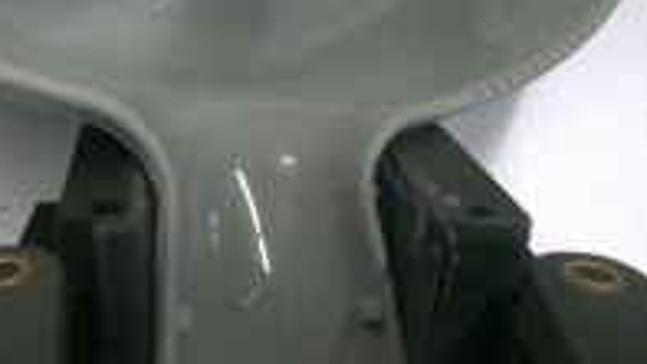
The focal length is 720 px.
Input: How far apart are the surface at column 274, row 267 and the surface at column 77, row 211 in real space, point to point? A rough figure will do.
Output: approx. 2 cm
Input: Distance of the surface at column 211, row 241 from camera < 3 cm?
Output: nope
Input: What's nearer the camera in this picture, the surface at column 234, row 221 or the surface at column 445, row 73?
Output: the surface at column 234, row 221
